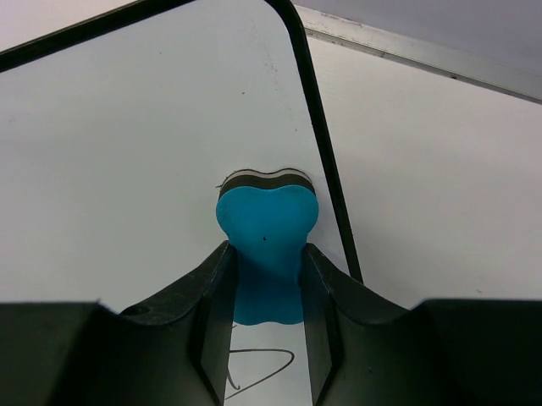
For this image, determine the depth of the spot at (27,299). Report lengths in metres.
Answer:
0.162 metres.
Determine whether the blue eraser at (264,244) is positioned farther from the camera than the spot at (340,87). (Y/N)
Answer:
N.
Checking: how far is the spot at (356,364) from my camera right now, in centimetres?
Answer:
5.7 centimetres.
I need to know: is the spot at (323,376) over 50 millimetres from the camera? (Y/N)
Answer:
Y.
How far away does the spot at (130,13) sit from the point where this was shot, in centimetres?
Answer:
11.4 centimetres.
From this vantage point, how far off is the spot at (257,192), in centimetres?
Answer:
12.4 centimetres.
